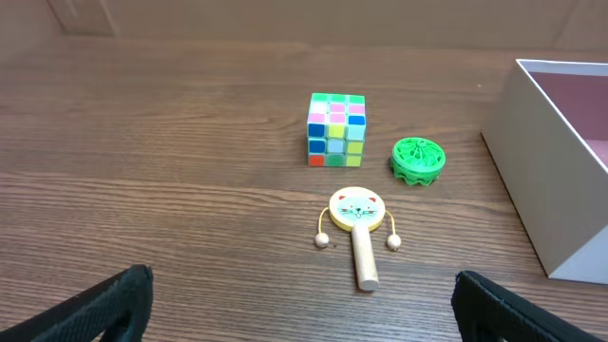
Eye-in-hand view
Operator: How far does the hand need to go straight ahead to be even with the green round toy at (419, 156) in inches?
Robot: 8.5 inches
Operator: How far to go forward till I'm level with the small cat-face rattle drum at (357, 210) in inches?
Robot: 6.5 inches
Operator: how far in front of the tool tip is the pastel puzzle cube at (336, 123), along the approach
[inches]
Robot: 8.5 inches
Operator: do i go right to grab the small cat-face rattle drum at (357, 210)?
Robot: yes
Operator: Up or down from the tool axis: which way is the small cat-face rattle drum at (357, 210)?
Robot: down
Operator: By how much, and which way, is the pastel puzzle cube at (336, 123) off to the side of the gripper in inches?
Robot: 1.2 inches right
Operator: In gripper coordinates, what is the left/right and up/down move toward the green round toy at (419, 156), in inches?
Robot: 4.5 inches right, 2.0 inches down
